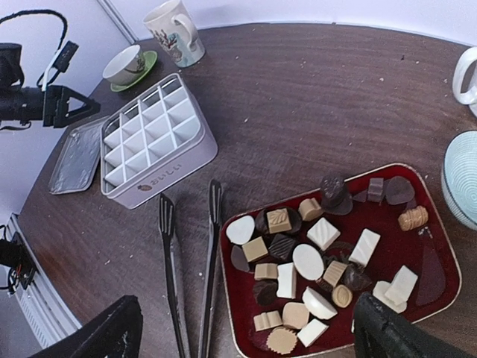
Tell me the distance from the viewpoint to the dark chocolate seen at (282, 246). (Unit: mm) 255
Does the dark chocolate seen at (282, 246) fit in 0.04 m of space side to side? Yes
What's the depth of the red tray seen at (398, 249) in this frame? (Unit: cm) 22.3
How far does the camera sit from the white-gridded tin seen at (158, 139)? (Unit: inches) 13.8
